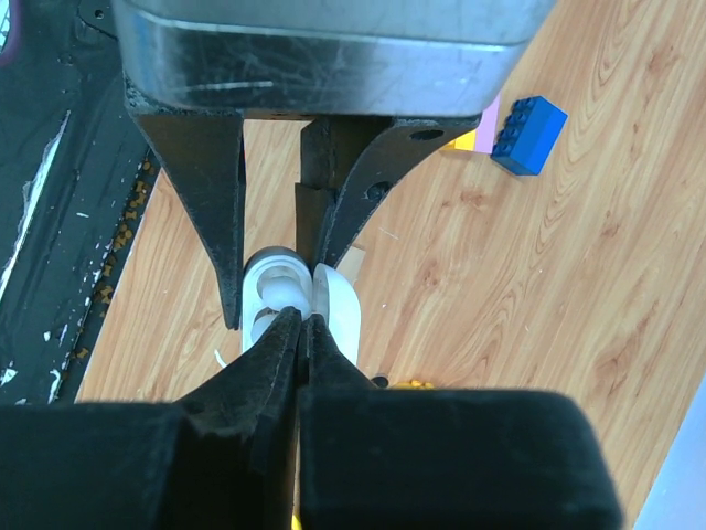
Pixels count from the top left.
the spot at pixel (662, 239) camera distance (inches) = 22.6
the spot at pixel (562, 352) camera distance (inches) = 21.9
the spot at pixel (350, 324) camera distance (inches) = 6.0
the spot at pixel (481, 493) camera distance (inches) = 1.2
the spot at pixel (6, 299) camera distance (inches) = 14.0
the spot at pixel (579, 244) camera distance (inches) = 21.1
